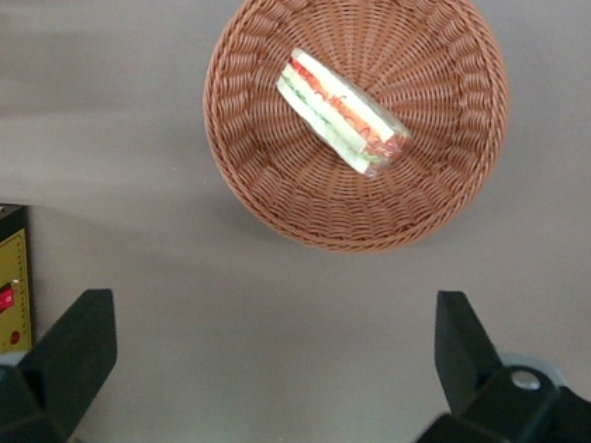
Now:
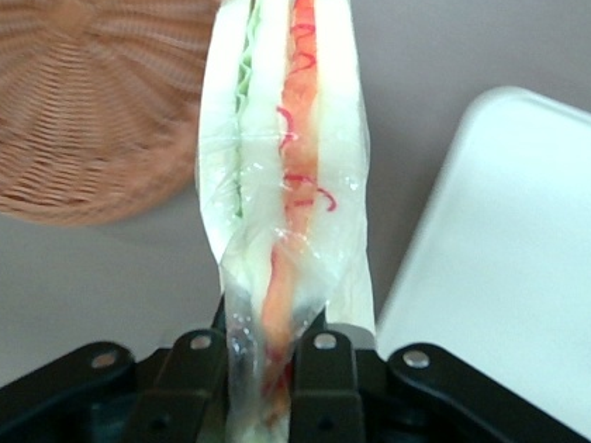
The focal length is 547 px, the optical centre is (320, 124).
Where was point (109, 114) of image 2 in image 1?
[395, 162]
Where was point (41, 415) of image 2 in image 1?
on the gripper
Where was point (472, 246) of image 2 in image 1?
out of view
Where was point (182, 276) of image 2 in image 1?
[469, 257]
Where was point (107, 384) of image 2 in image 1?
on the gripper
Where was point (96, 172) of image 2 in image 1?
[400, 204]
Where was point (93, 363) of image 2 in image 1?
on the gripper
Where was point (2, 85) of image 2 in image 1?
[311, 168]
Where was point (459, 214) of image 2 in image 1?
out of view
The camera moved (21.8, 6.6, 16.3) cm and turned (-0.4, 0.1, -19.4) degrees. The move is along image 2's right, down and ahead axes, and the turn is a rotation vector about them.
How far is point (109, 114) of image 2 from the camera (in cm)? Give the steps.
Same point in image 1: (395, 162)
Lens distortion: small
Without the rotation = (395, 162) rotated by (0.4, -0.1, 19.4) degrees = (378, 181)
Disparity in x = 378 - 109 = 269 px
Pixels from centre = 378 - 320 = 58 px
Depth = (focal length * move right - pixels from centre * move ahead) / disparity = (547 * 21.8 - 58 * 16.3) / 269 = (11924.6 - 945.4) / 269 = 10979.2 / 269 = 40.8 cm
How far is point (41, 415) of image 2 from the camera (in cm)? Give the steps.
Same point in image 1: it moves with the camera, so can't triangulate
Estimated depth: about 9.3 cm
